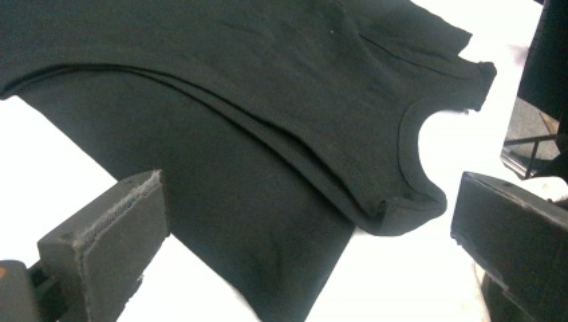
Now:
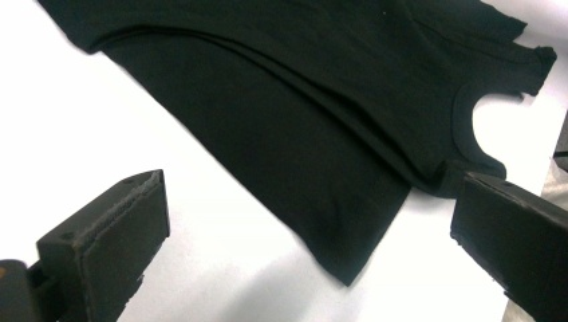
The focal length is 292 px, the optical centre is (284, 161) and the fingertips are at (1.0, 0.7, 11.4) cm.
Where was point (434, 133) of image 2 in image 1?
[380, 162]
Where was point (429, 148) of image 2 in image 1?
[374, 180]
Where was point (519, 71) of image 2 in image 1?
[463, 88]
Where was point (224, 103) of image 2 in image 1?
[158, 147]
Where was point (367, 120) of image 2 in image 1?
[311, 155]
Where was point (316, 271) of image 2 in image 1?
out of view
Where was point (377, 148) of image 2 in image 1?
[320, 187]
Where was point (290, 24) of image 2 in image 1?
[232, 51]
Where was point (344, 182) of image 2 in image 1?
[286, 227]
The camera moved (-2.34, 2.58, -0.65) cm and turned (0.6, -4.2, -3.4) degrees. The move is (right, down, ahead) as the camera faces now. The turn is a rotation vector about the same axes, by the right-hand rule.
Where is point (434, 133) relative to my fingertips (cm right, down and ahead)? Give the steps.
Same point in image 1: (380, 162)
Lens distortion: small
With the camera's turn undone = (380, 162) rotated by (-0.6, 4.2, 3.4) degrees = (404, 172)
Disparity in y = 172 − 133 = 39 px
Pixels from centre = 172 − 161 = 11 px
Depth = (focal length × move down − pixels from centre × move ahead) / disparity = (292 × 2.58 − 11 × (-0.65)) / 39 = (753.36 − (-7.15)) / 39 = 760.51 / 39 = 19.5 cm
Right of the camera = (x − centre x) × depth / focal length = (434 − 284) × 19.5 / 292 = 10.0 cm
Down from the camera = (y − centre y) × depth / focal length = (133 − 161) × 19.5 / 292 = -1.9 cm
From the fingertips = (right, down, depth) − fingertips = (10.0, -1.9, 19.5) − (1.0, 0.7, 11.4) = (9.0, -2.6, 8.1) cm
Would closing now pinch that exact spot? no
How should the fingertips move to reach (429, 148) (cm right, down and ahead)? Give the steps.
Same point in image 1: (374, 180)
Lens distortion: small
With the camera's turn undone = (374, 180) rotated by (-0.6, 4.2, 3.4) degrees = (397, 190)
Disparity in y = 190 − 148 = 42 px
Pixels from centre = 190 − 161 = 29 px
Depth = (focal length × move down − pixels from centre × move ahead) / disparity = (292 × 2.58 − 29 × (-0.65)) / 42 = (753.36 − (-18.85)) / 42 = 772.21 / 42 = 18.4 cm
Right of the camera = (x − centre x) × depth / focal length = (429 − 284) × 18.4 / 292 = 9.1 cm
Down from the camera = (y − centre y) × depth / focal length = (148 − 161) × 18.4 / 292 = -0.8 cm
From the fingertips = (right, down, depth) − fingertips = (9.1, -0.8, 18.4) − (1.0, 0.7, 11.4) = (8.1, -1.5, 7.0) cm
Would closing now pinch that exact spot? no
